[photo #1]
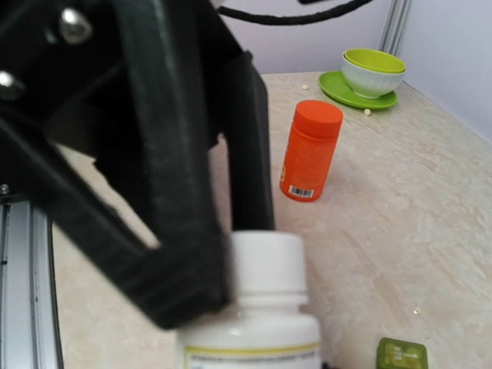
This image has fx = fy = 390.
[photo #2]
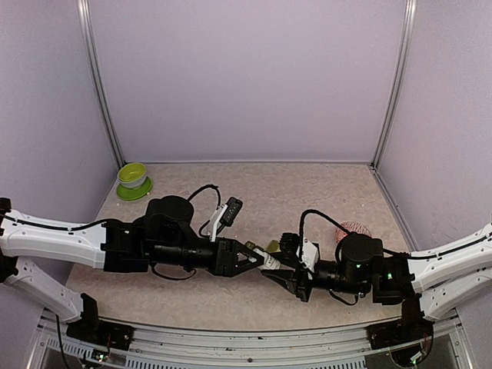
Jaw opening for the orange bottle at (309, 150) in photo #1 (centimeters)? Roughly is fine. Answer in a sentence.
Side to side, the width of the orange bottle at (309, 150) in photo #1 is about 5cm.
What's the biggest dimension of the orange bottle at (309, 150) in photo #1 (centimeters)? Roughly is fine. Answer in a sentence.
Measured along its longest side, the orange bottle at (309, 150) in photo #1 is about 12cm.
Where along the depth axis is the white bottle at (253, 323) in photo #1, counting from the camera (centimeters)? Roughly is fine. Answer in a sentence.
In camera coordinates, the white bottle at (253, 323) in photo #1 has a depth of 7cm.
